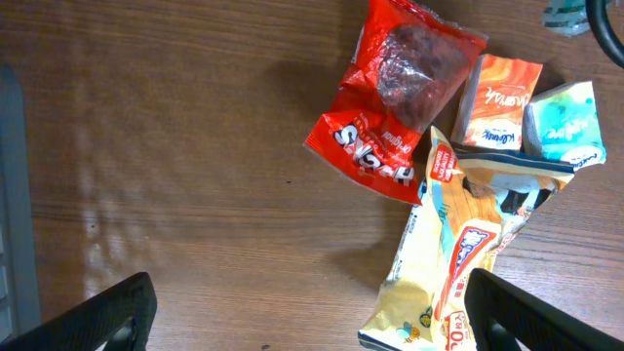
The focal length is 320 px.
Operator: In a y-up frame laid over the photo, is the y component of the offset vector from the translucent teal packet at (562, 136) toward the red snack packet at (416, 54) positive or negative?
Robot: Positive.
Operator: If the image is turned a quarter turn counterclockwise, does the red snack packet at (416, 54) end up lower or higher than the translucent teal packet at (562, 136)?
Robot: Lower.
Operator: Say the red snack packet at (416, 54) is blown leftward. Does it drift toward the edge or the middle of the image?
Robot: The middle.
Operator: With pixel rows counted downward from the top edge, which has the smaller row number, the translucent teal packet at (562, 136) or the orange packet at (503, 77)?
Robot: The orange packet.
